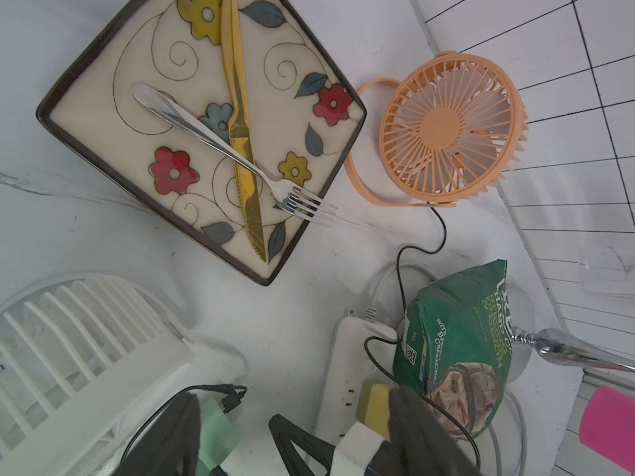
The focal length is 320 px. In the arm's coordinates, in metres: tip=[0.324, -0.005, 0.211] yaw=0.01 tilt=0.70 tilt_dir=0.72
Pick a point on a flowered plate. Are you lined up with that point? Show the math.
Flowered plate: pixel (85, 107)
Where the gripper would land if it went straight down: (144, 280)
Gap right in the picture ≈ -0.039 m
Gap up in the picture ≈ 0.119 m
Picture right, in the arm's axes = (cos(yaw), sin(yaw)) = (cos(0.01), sin(0.01)) = (1.000, 0.010)
Picture up, in the arm's axes = (-sin(yaw), cos(yaw)) = (-0.010, 1.000)
Move = gap right * picture right + gap up * picture up = -0.039 * (1.000, 0.010) + 0.119 * (-0.010, 1.000) = (-0.040, 0.119) m
Target = tip + move = (0.324, -0.005) + (-0.040, 0.119) = (0.284, 0.114) m
Length of the move = sqrt((-0.040)^2 + 0.119^2) = 0.126 m
Lined up (within 0.02 m)? 0.126 >= 0.02, so no
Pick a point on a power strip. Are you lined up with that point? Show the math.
Power strip: pixel (347, 365)
Where the gripper would land if it went straight down: (144, 280)
Gap right in the picture ≈ 0.192 m
Gap up in the picture ≈ -0.102 m
Picture right, in the arm's axes = (cos(yaw), sin(yaw)) = (cos(0.01), sin(0.01)) = (1.000, 0.010)
Picture up, in the arm's axes = (-sin(yaw), cos(yaw)) = (-0.010, 1.000)
Move = gap right * picture right + gap up * picture up = 0.192 * (1.000, 0.010) + (-0.102) * (-0.010, 1.000) = (0.193, -0.100) m
Target = tip + move = (0.324, -0.005) + (0.193, -0.100) = (0.517, -0.105) m
Length of the move = sqrt(0.193^2 + (-0.100)^2) = 0.217 m
Lined up (within 0.02 m)? 0.217 >= 0.02, so no
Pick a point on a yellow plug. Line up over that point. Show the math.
Yellow plug: pixel (373, 399)
Where the gripper would land if it went straight down: (144, 280)
Gap right in the picture ≈ 0.202 m
Gap up in the picture ≈ -0.126 m
Picture right, in the arm's axes = (cos(yaw), sin(yaw)) = (cos(0.01), sin(0.01)) = (1.000, 0.010)
Picture up, in the arm's axes = (-sin(yaw), cos(yaw)) = (-0.010, 1.000)
Move = gap right * picture right + gap up * picture up = 0.202 * (1.000, 0.010) + (-0.126) * (-0.010, 1.000) = (0.203, -0.124) m
Target = tip + move = (0.324, -0.005) + (0.203, -0.124) = (0.527, -0.129) m
Length of the move = sqrt(0.203^2 + (-0.124)^2) = 0.238 m
Already lined up (within 0.02 m)? 0.238 >= 0.02, so no
